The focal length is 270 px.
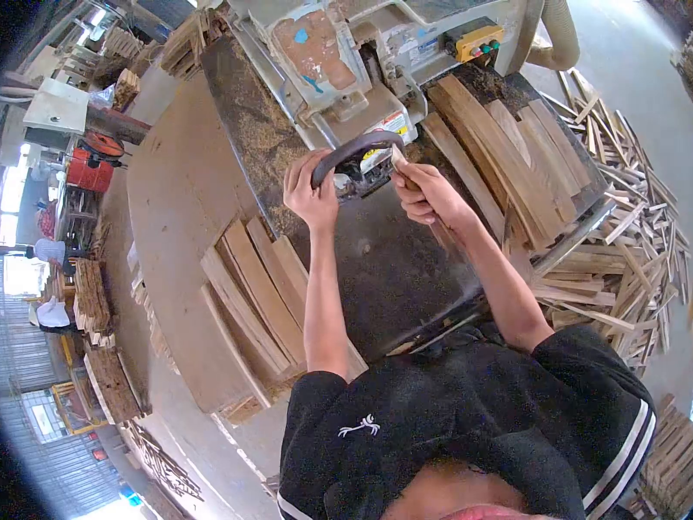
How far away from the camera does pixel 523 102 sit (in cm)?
51.5

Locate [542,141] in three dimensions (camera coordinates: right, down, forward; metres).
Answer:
(0.478, -0.293, 0.478)

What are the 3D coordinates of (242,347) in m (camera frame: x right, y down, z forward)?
(-0.345, 0.284, 0.790)

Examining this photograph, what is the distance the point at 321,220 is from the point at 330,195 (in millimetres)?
43

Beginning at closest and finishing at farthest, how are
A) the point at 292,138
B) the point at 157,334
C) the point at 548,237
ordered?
the point at 548,237 → the point at 292,138 → the point at 157,334

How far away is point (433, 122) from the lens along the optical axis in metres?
0.58

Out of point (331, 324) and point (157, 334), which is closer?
point (331, 324)

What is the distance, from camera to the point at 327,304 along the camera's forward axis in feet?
1.43

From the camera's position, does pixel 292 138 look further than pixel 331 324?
Yes

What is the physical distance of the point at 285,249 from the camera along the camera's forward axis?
0.74 meters

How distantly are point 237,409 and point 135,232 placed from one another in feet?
3.27

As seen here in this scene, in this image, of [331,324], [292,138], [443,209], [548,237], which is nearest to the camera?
[443,209]

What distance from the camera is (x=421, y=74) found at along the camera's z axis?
525mm

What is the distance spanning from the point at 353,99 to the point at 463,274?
0.47 meters

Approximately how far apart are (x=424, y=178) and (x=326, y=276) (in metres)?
0.22

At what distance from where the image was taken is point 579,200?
0.46m

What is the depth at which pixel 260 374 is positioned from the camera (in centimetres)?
76.9

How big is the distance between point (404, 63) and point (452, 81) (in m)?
0.14

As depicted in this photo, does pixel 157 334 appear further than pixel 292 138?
Yes

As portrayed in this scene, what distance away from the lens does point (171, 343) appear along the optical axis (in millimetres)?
941

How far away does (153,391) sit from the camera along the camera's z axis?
220.8 centimetres

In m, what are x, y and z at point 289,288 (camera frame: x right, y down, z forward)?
(-0.160, 0.080, 0.728)

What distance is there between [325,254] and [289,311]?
0.35m
